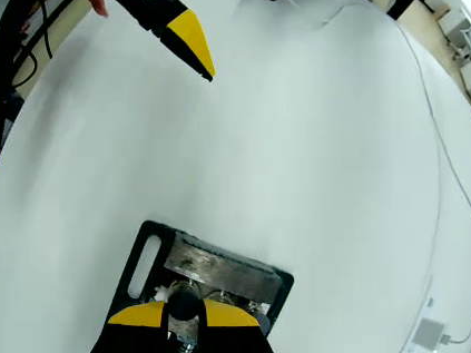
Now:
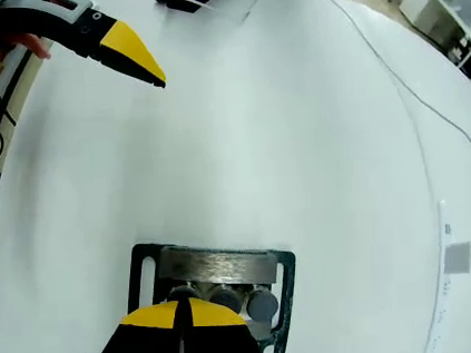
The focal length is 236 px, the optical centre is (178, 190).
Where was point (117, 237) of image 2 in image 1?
[124, 209]
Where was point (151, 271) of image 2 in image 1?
[153, 252]
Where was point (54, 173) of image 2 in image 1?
[79, 118]
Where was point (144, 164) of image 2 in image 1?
[178, 139]
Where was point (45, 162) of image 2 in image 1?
[73, 103]
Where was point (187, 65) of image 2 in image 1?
[252, 51]
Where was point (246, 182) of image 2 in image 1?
[274, 193]
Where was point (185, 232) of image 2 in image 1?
[198, 222]
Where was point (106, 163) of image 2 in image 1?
[138, 124]
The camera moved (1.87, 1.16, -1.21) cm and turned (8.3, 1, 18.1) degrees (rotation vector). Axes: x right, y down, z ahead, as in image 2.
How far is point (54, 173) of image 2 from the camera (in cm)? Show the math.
Match in image 1: (79, 118)
Lens distortion: too large to triangulate
Depth by eye ~ 21.9 cm
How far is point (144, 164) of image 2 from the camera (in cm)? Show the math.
Match in image 1: (178, 139)
Lens distortion: small
Corrected for the turn = (178, 139) rotated by (-8.3, -1, -18.1) degrees = (164, 176)
Disparity in x = 164 - 144 = 20 px
Pixels from centre = 164 - 178 = -14 px
Depth = (focal length * move right - pixels from centre * move ahead) / disparity = (236 * 1.87 - (-14) * (-1.21)) / 20 = (441.32 - 16.94) / 20 = 424.38 / 20 = 21.2 cm
